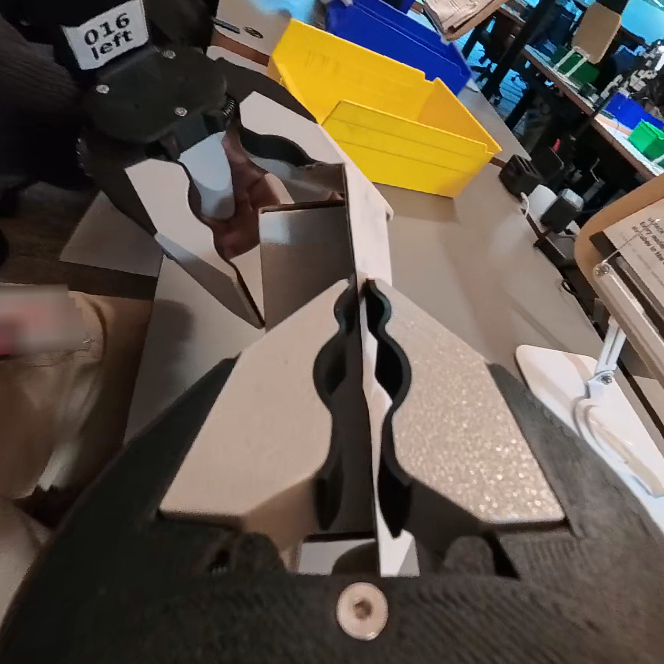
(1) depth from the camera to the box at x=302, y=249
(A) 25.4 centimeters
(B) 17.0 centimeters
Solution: (B)
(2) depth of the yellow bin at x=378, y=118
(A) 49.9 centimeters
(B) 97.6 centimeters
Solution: (A)
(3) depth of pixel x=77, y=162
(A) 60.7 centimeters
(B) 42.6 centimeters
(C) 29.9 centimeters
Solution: (C)
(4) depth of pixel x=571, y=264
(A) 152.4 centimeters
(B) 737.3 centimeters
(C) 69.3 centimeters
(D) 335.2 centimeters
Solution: (C)
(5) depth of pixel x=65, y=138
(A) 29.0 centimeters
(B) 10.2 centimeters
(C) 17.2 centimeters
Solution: (A)
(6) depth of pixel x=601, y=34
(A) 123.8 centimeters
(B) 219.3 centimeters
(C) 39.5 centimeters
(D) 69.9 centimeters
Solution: (B)
